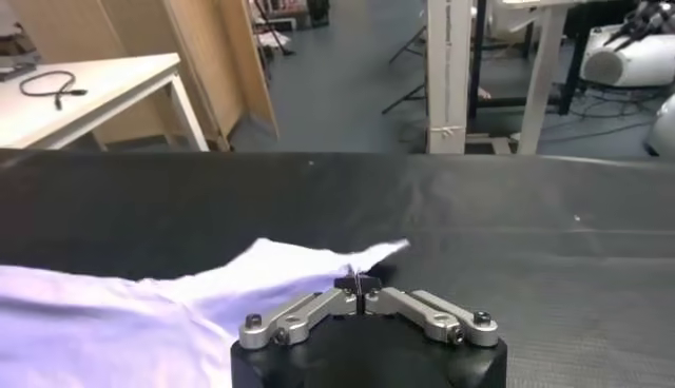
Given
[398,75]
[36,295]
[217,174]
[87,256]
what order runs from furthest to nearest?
[398,75], [217,174], [87,256], [36,295]

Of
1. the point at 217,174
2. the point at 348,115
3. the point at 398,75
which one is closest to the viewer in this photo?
the point at 217,174

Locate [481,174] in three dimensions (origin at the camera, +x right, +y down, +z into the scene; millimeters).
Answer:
(154, -28, 375)

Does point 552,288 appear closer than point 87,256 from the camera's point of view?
Yes

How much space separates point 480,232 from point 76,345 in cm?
34.8

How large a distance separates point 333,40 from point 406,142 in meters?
2.45

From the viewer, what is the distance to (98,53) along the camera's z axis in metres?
2.02

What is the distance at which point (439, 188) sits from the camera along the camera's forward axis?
1.208 ft

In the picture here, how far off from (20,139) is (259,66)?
139.0 cm

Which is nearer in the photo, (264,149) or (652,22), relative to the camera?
(652,22)

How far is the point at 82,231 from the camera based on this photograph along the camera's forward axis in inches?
15.92

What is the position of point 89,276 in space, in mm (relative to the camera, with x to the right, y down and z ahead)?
(-234, 72, 320)

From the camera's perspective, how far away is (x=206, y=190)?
1.417ft

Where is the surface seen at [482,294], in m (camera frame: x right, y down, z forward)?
(0.110, 0.072, 0.265)

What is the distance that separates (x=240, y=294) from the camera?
275 millimetres

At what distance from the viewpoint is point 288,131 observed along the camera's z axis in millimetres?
2298

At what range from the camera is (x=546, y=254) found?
284 mm

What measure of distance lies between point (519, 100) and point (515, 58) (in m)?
0.90

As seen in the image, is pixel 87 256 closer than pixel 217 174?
Yes

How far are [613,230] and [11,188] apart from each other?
0.76 m

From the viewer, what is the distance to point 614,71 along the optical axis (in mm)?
2008

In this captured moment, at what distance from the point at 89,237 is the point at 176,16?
5.575 feet

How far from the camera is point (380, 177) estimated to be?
1.308 ft
